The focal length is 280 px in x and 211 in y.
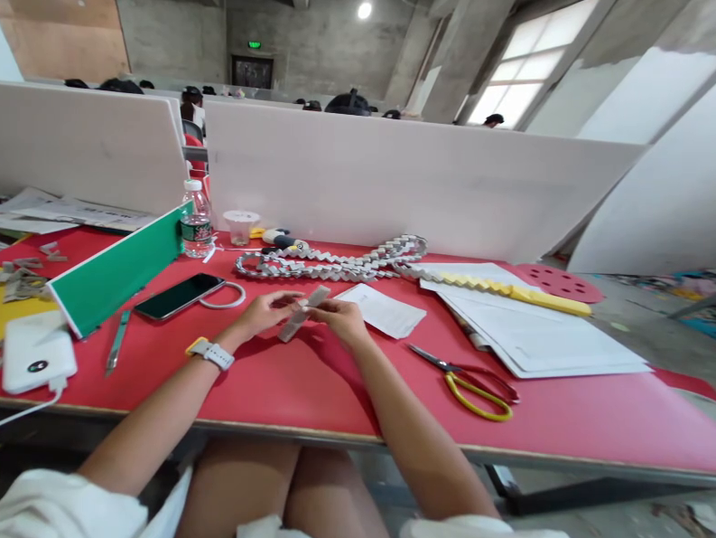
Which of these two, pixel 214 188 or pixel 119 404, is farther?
pixel 214 188

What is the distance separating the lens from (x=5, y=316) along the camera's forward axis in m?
0.33

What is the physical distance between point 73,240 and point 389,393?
72.9cm

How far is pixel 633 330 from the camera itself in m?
2.27

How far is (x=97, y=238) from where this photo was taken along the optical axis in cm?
51.7

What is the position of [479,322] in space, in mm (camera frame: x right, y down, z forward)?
(210, 128, 605)

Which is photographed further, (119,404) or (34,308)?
(34,308)

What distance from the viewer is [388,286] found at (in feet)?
2.18

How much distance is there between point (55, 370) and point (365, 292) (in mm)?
518

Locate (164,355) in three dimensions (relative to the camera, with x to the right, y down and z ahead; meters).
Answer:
(-0.283, 0.172, 0.367)

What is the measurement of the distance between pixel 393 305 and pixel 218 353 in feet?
1.15

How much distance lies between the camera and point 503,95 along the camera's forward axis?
4953 mm

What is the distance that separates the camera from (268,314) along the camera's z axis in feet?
1.30

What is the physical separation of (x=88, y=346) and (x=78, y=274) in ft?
0.49

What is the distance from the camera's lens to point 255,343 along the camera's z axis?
42.6 centimetres

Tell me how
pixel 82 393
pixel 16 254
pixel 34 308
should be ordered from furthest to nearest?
pixel 16 254, pixel 34 308, pixel 82 393

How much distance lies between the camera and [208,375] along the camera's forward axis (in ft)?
1.05

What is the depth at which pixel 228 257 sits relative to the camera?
0.61 metres

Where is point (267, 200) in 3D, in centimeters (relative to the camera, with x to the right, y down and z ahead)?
(-22.9, -23.3, 68.3)

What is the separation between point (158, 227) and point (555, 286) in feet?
5.07

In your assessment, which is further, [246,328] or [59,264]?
[59,264]

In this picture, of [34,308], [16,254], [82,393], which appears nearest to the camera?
[82,393]

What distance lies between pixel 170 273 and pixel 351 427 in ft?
1.51
